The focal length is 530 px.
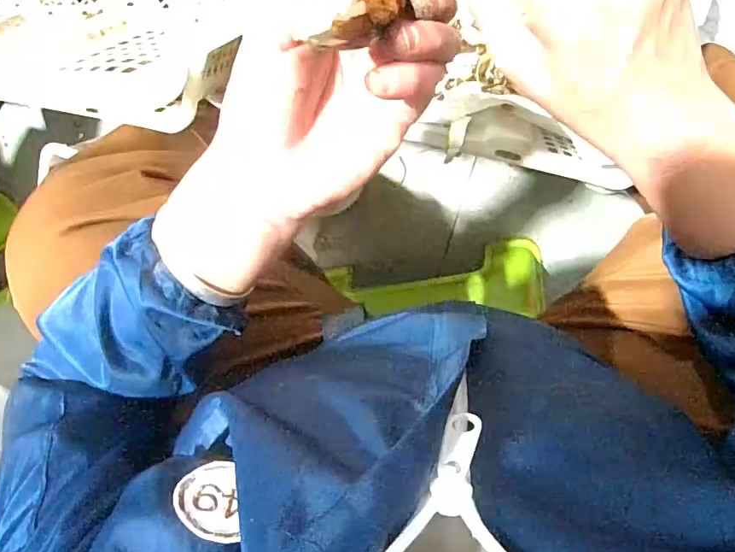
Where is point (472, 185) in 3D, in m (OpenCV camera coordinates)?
(0.154, -0.137, 0.773)

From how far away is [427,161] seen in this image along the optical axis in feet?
2.533

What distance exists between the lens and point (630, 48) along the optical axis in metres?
0.140

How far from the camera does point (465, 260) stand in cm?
83.3

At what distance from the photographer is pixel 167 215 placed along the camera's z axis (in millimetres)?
257

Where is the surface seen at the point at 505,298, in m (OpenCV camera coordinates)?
(0.187, 0.029, 0.698)

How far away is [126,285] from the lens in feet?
0.817

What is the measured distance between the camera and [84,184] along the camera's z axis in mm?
352

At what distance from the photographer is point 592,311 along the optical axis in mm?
391

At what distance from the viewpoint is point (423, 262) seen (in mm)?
851

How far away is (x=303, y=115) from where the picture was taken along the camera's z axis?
22.9cm
